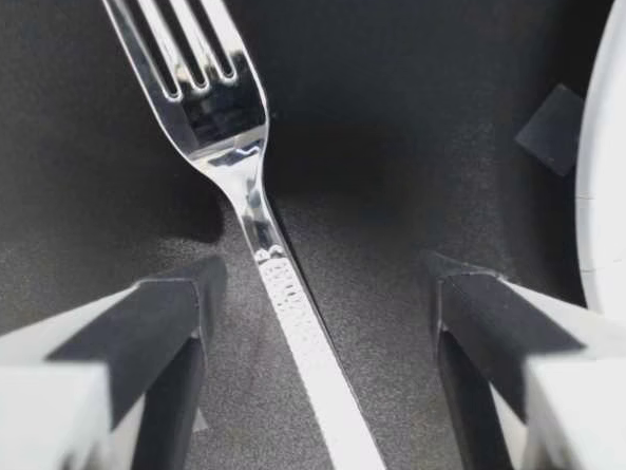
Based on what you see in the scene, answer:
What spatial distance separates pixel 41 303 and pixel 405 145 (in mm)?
102

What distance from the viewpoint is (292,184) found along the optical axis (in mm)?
170

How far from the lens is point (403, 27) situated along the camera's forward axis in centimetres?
15.7

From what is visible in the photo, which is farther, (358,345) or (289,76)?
(358,345)

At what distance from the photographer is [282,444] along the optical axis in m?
0.201

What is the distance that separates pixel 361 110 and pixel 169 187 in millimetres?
51

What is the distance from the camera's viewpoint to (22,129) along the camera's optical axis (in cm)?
15.8

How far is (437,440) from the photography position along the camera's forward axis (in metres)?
0.206

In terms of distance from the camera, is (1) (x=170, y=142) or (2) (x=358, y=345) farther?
(2) (x=358, y=345)

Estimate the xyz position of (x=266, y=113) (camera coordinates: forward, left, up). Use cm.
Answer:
(15.7, 1.1, 2.8)

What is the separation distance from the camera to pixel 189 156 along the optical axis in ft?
0.521

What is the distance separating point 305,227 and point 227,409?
60mm

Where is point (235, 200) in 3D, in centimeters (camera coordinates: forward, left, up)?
(16.7, 1.9, 0.9)

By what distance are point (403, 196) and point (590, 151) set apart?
0.046 metres

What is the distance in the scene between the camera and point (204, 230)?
0.563ft

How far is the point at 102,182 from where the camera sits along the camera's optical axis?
0.539 feet

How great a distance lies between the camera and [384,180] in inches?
6.74

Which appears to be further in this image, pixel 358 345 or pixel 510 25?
pixel 358 345

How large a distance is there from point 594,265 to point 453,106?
0.181 feet

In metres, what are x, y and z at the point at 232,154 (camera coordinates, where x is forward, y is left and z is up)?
(0.160, 0.019, 0.019)

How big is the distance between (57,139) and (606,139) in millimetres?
130
